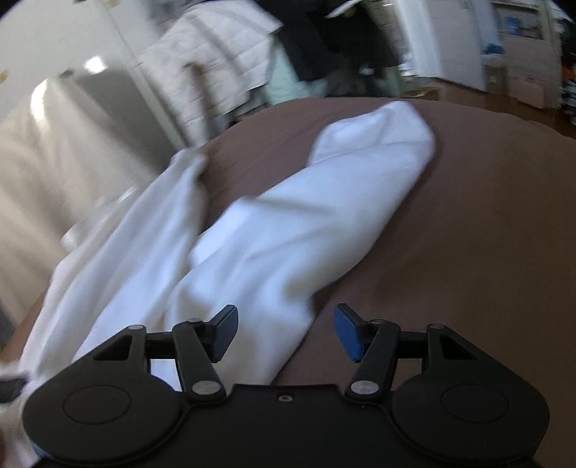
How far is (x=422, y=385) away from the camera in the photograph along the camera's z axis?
5.5 cm

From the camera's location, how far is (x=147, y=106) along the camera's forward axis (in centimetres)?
89.1

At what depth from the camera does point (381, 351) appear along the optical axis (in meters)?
0.075

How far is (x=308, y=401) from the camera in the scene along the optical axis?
0.055 meters

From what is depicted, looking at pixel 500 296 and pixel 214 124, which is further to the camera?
pixel 214 124

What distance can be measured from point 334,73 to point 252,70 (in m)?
0.434

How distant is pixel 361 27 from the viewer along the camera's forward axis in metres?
1.099

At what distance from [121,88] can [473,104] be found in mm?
2468

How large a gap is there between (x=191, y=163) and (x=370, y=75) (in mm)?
1585

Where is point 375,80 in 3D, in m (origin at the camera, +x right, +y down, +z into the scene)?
(0.636, -1.174, 1.487)

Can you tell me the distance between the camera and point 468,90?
1.820 m

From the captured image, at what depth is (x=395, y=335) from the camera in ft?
0.277

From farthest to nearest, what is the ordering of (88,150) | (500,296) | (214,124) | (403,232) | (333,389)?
(214,124) > (88,150) > (403,232) > (500,296) > (333,389)

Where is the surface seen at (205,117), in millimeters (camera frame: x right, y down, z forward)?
(-298, -529, 932)

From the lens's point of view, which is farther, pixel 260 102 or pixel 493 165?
pixel 260 102

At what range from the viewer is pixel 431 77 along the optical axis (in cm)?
215.8

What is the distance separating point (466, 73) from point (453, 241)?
2.899 metres

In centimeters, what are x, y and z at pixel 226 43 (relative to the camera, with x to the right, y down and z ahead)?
(-21.7, -83.0, 81.8)

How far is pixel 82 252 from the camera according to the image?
1.343ft

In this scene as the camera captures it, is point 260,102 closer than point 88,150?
No

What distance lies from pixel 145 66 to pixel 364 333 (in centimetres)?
115.0

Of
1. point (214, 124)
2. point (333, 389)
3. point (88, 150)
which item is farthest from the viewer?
point (214, 124)

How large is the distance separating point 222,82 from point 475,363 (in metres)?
1.148
